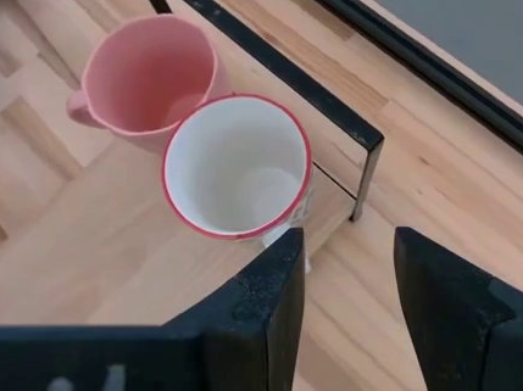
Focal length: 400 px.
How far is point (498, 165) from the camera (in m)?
0.367
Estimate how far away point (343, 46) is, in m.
0.419
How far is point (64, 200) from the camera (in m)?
0.338
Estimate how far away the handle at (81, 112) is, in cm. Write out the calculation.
Real size ≈ 2.3 cm
Opposite edges: (71, 95), (89, 126)
Size in pixels = √((89 − 71)² + (126 − 95)²) = 36 px
Distance = focal length × real size ÷ size in pixels = 400 × 2.3 ÷ 36 = 25.6 cm
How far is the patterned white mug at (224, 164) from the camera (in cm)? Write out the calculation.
Real size ≈ 8.6 cm
Opposite edges: (165, 154), (310, 179)
Size in pixels = √((310 − 165)² + (179 − 154)²) = 147 px
Distance = focal length × real size ÷ size in pixels = 400 × 8.6 ÷ 147 = 23.4 cm
